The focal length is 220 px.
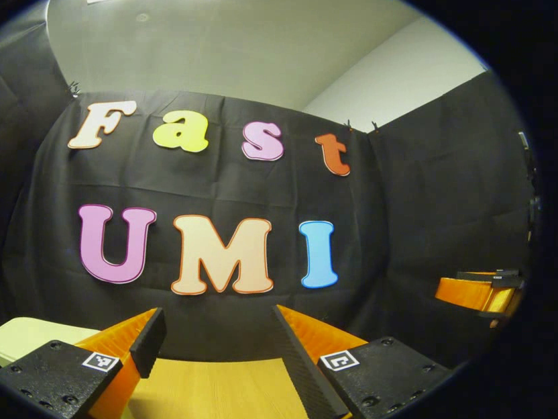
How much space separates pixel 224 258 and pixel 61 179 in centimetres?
67.5

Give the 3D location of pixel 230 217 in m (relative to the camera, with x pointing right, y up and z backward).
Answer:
(-0.148, -0.029, -0.646)

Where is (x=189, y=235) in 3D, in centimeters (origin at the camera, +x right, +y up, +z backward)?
(-25.8, -8.7, -58.1)

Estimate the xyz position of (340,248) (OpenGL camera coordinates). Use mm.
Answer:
(233, -160, -766)

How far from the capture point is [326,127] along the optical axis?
2.954ft

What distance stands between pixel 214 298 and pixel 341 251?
18.78 inches

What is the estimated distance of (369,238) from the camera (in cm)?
82.7

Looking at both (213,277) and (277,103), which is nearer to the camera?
(213,277)

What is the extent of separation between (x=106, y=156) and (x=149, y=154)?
167 millimetres

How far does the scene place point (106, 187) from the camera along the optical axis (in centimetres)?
51.6

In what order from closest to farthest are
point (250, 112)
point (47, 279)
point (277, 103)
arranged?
point (47, 279)
point (250, 112)
point (277, 103)

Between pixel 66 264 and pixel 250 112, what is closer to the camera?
pixel 66 264

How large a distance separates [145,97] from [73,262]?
2.547 feet

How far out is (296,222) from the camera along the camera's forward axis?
722 millimetres

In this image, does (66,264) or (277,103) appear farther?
(277,103)

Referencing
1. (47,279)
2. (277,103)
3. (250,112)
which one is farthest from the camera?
(277,103)

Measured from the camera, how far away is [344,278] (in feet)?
2.411

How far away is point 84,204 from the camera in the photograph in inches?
18.74

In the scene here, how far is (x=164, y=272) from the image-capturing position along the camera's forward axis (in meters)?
0.535

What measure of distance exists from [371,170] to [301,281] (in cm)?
63.4

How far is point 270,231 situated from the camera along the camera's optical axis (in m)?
0.680

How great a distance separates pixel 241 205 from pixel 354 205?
1.493ft

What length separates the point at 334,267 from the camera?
0.730 m
